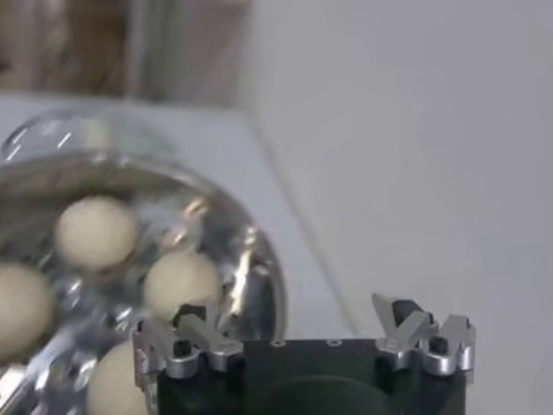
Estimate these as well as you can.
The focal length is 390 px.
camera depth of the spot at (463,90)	456 mm
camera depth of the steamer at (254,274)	382 mm
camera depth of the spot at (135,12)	1375 mm
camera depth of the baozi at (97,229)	371 mm
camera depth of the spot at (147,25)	1435 mm
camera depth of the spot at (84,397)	306 mm
